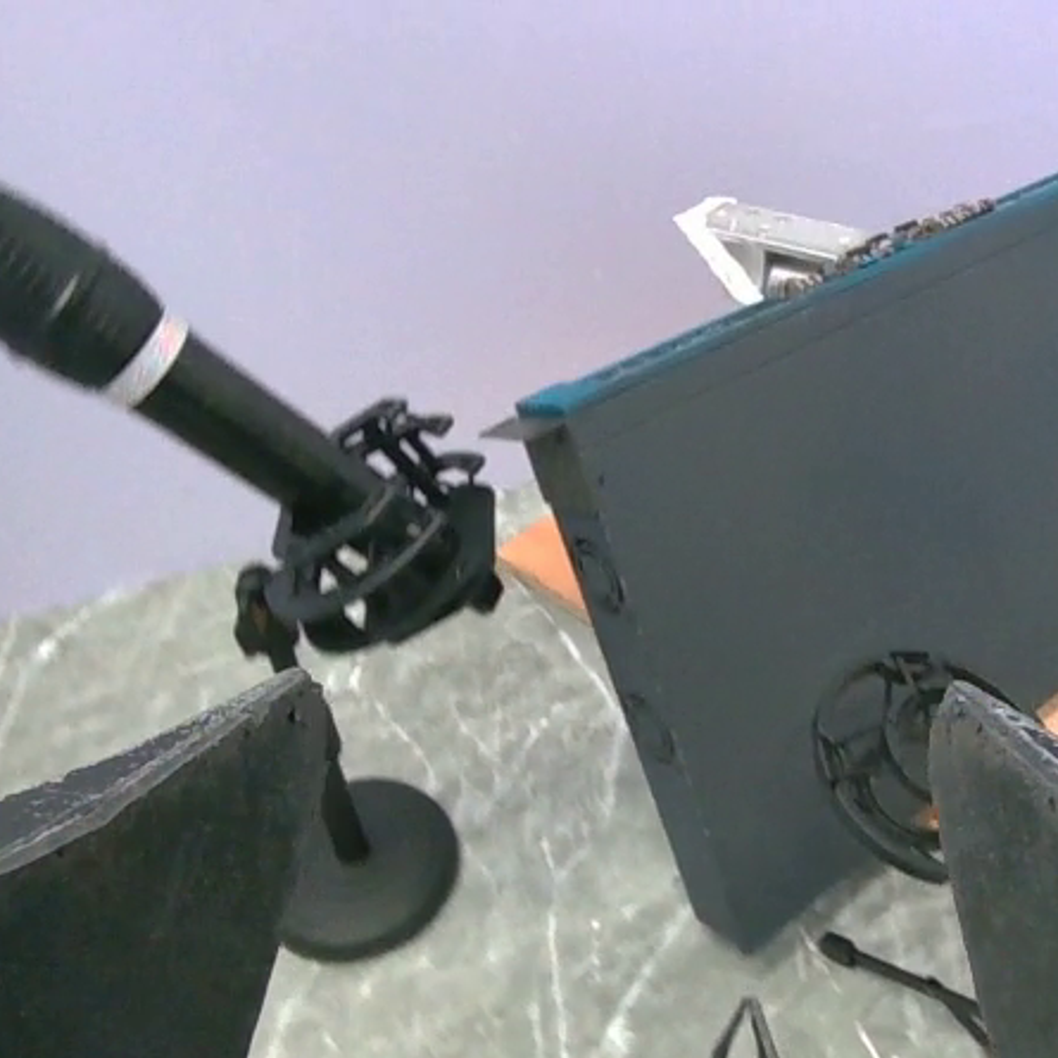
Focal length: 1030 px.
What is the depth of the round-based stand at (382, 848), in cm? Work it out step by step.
Physical size ≈ 10.1 cm
Opposite edges: (353, 958), (400, 784)
Size in the image = √((400 - 353)² + (958 - 784)²) = 180 px
Depth = focal length × physical size / size in the image = 1030 × 10.1 / 180 = 57.8 cm
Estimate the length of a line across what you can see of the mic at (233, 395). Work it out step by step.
Physical size ≈ 19.3 cm
Opposite edges: (19, 195), (459, 608)
Size in the image = √((459 - 19)² + (608 - 195)²) = 603 px
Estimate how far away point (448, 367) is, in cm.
74.7
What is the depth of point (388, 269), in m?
0.682
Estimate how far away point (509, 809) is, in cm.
60.8
